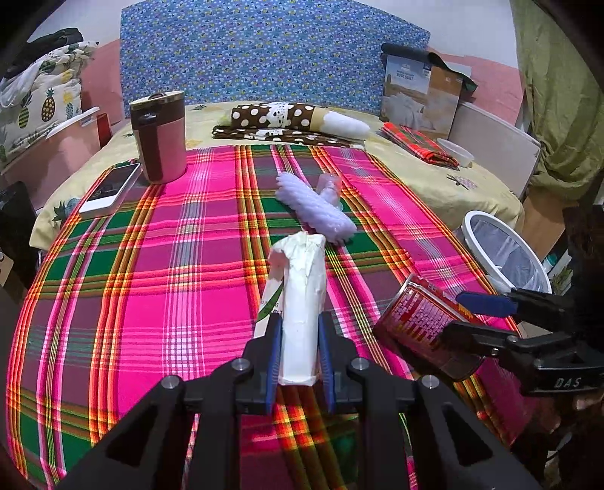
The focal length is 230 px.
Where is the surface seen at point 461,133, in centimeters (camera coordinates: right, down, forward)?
(99.6, -77.4, 101.3)

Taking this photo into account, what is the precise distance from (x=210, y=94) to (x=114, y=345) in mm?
1374

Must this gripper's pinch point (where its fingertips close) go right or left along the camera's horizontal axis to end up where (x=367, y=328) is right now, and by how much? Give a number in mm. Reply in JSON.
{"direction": "right", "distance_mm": 55}

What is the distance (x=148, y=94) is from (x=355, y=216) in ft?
4.64

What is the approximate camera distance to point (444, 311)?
0.425ft

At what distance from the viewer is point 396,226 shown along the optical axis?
0.907 ft

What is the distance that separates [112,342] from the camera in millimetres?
131

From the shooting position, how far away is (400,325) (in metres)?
0.15

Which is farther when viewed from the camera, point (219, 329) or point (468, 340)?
point (219, 329)

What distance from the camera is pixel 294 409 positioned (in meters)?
0.12

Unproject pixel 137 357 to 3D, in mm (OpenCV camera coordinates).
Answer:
(-119, 71, 130)

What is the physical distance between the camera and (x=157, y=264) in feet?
0.63

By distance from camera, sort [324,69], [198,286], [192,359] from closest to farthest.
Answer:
[192,359], [198,286], [324,69]

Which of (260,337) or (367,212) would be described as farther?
(367,212)

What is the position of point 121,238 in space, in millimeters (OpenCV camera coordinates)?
(-202, -25, 208)

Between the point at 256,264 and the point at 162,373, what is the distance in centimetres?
12.4

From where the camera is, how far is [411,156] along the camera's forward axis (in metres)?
0.76

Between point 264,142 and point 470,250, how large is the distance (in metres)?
0.62

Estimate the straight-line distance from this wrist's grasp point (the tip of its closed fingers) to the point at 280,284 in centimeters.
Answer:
2.4

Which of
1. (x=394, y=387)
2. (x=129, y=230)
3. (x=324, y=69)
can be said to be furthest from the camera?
(x=324, y=69)

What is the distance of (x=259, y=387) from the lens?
70 mm

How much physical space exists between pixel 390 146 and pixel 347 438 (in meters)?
0.97

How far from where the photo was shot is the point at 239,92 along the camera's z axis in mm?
1043

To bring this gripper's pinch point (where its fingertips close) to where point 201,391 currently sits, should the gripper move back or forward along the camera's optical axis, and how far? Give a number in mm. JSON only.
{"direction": "back", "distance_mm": 65}

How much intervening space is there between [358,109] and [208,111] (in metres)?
0.93

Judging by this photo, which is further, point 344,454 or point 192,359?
point 192,359

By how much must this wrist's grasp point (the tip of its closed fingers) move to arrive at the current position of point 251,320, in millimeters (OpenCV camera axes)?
(-35, 11, 38)
